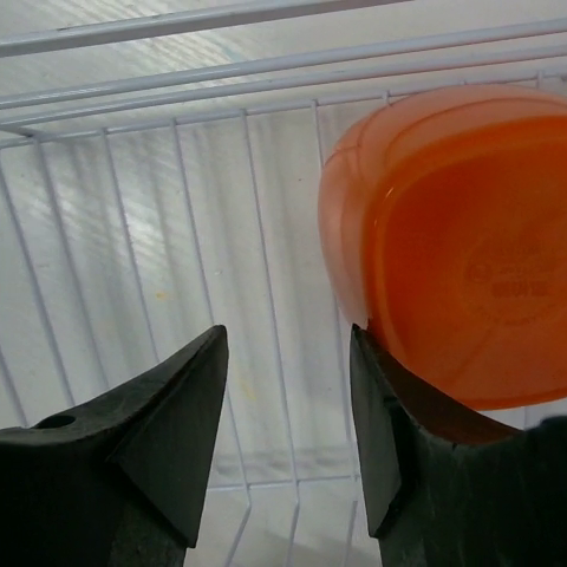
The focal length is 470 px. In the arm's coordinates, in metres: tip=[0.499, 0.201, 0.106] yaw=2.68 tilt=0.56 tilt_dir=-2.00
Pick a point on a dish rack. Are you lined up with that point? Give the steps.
Dish rack: at (103, 219)
Spot straight below the gripper: (298, 264)
Gap right in the image ≈ -0.095 m
Gap up in the image ≈ 0.023 m
Image right, in the arm's axes = (cos(yaw), sin(yaw)) = (cos(2.68), sin(2.68)) = (-0.895, 0.445)
Image up, in the arm's axes = (-sin(yaw), cos(yaw)) = (-0.445, -0.895)
Move = gap right × image right + gap up × image up = -0.095 × (-0.895, 0.445) + 0.023 × (-0.445, -0.895) = (0.075, -0.063) m
Goal = tip + move = (0.499, 0.201) + (0.075, -0.063) = (0.574, 0.138) m
Length of the move = √(0.075² + (-0.063)²) = 0.098 m
Lined up (within 0.02 m)? 0.098 ≥ 0.02, so no
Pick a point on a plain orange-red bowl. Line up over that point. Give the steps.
Plain orange-red bowl: at (495, 215)
Spot straight below the gripper: (298, 264)
Gap right in the image ≈ 0.056 m
Gap up in the image ≈ 0.042 m
Image right, in the arm's axes = (cos(yaw), sin(yaw)) = (cos(2.68), sin(2.68)) = (-0.895, 0.445)
Image up, in the arm's axes = (-sin(yaw), cos(yaw)) = (-0.445, -0.895)
Move = gap right × image right + gap up × image up = 0.056 × (-0.895, 0.445) + 0.042 × (-0.445, -0.895) = (-0.069, -0.013) m
Goal = tip + move = (0.499, 0.201) + (-0.069, -0.013) = (0.430, 0.188) m
Length of the move = √((-0.069)² + (-0.013)²) = 0.070 m
Already lined up (within 0.02 m)? 0.070 ≥ 0.02, so no
